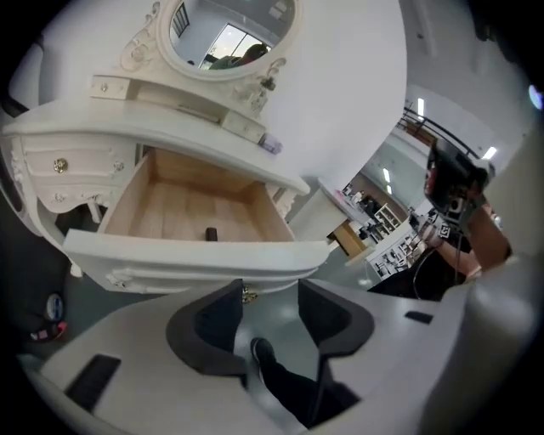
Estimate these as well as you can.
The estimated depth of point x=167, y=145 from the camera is 18.0cm.
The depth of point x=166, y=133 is 17.0cm.
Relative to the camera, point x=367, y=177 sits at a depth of 512.3cm.
